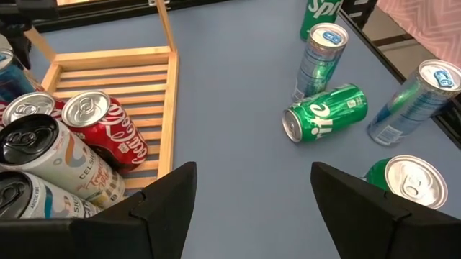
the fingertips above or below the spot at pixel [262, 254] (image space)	Above
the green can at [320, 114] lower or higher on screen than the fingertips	Higher
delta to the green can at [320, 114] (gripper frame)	Right: 12 centimetres, down: 4 centimetres, forward: 23 centimetres
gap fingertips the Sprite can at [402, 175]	19 centimetres
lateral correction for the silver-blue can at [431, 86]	Right
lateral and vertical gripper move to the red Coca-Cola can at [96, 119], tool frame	Left: 17 centimetres, down: 2 centimetres
